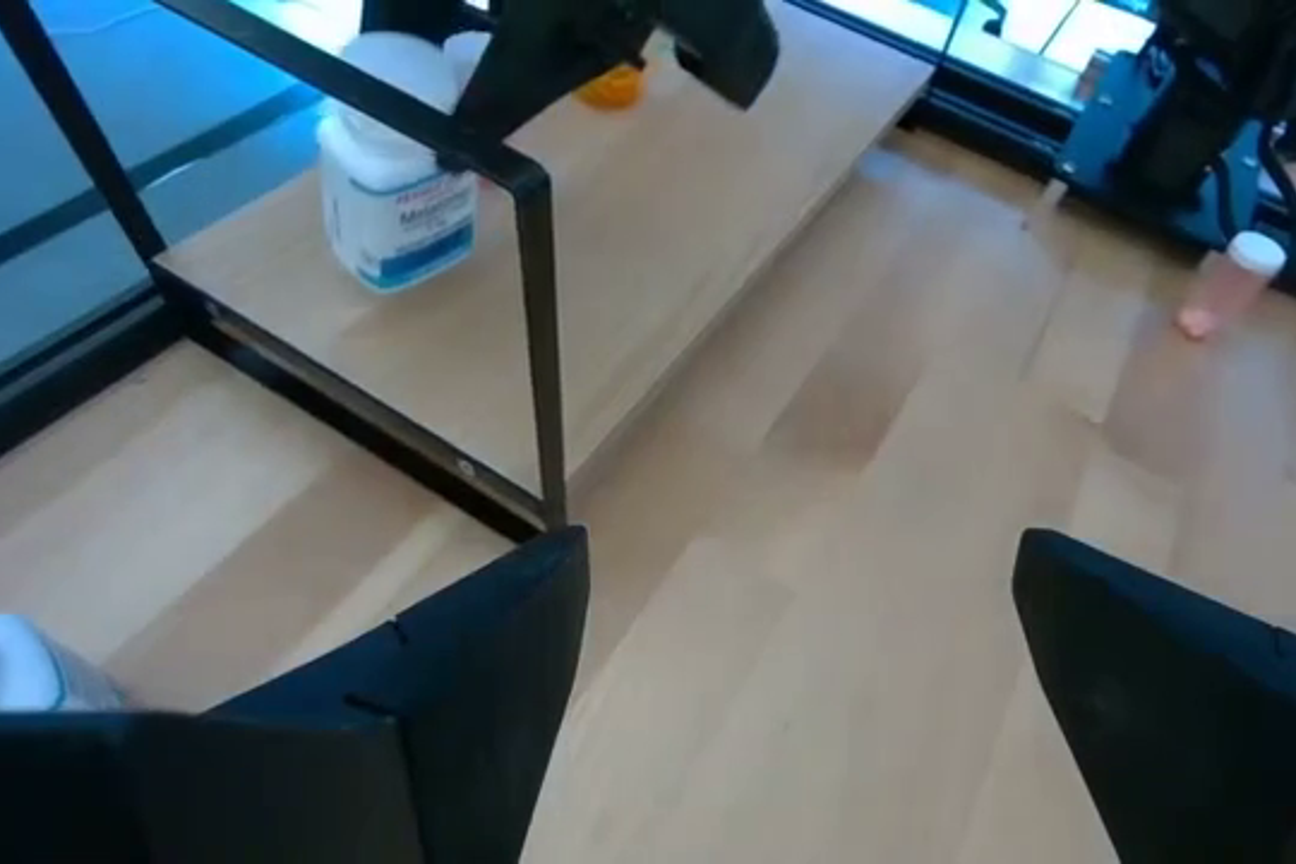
Do you think the pink bottle at (1234, 277) is too wide for the gripper fingers if they open to 5.4 cm? Return a boolean. -> False
Please say whether the pink bottle at (1234, 277) appears left or right of the white bottle at (402, 205) in the photo. -> right
With the pink bottle at (1234, 277) as the destination, does the white bottle at (402, 205) travel closer to the camera or farther from the camera? -> farther
